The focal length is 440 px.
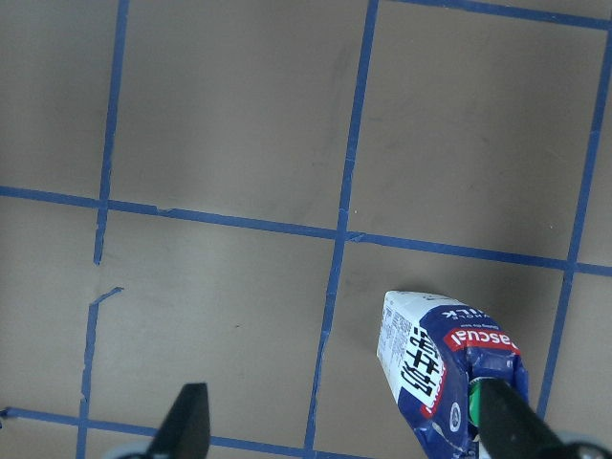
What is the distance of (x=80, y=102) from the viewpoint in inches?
17.43

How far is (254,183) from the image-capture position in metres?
0.45

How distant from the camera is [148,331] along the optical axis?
0.47 metres

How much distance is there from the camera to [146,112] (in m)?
0.44

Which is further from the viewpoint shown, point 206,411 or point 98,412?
point 98,412

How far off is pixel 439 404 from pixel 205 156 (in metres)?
0.31

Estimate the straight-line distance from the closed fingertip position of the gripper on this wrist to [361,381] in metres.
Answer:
0.33

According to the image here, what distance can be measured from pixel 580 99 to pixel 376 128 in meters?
0.20

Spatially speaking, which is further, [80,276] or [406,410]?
[80,276]

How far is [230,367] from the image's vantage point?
1.538 feet

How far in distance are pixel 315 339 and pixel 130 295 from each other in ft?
0.65

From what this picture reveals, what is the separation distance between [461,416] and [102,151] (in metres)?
0.40

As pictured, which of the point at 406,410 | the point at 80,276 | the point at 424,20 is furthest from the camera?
the point at 80,276

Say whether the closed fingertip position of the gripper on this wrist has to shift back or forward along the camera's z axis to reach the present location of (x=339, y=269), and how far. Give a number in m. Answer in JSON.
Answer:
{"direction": "forward", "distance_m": 0.296}

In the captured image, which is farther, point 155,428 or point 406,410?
point 155,428

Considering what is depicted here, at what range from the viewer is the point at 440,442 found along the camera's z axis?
0.29 m

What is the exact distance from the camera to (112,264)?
459mm

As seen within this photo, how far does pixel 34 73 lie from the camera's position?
0.44 metres

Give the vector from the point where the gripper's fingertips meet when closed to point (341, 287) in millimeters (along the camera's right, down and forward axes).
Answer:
(23, 2, 298)

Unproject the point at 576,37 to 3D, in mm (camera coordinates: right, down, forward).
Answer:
(260, -186, 428)

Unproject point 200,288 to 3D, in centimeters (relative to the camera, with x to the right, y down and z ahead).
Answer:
(-11.1, 6.1, 46.0)

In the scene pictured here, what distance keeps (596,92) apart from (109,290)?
52.8 cm

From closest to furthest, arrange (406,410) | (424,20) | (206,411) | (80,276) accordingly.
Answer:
1. (206,411)
2. (406,410)
3. (424,20)
4. (80,276)

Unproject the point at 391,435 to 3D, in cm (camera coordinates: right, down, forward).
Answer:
(8.9, 22.0, 47.4)

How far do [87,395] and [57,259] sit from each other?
149mm

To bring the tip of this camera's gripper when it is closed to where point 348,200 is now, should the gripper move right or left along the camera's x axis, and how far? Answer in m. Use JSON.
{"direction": "right", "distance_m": 0.029}

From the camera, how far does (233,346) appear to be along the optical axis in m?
0.47
